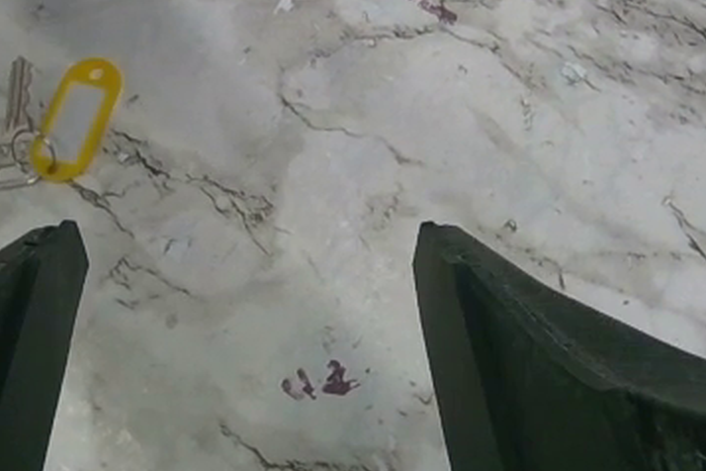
Along its longest axis, the yellow tag measures 48 millimetres.
From the viewpoint of this photo, the yellow tag is 274 millimetres away.
